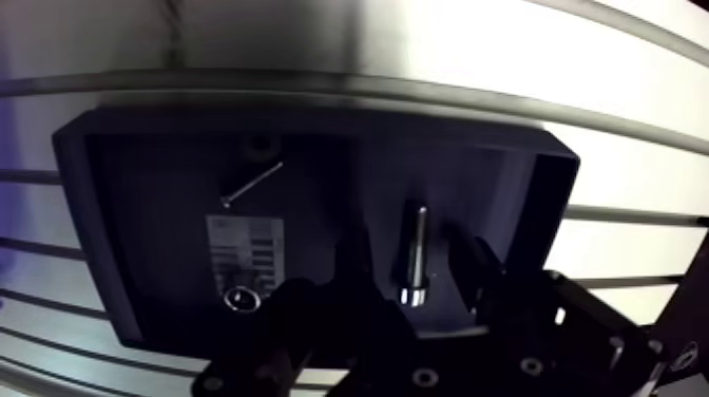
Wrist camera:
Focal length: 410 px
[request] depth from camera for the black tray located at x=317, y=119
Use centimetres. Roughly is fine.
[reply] 15
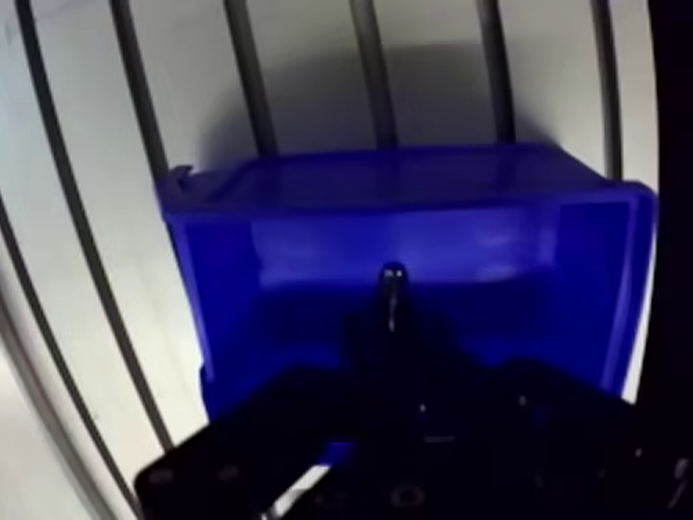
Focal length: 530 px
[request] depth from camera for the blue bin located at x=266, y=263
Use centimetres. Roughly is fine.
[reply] 24
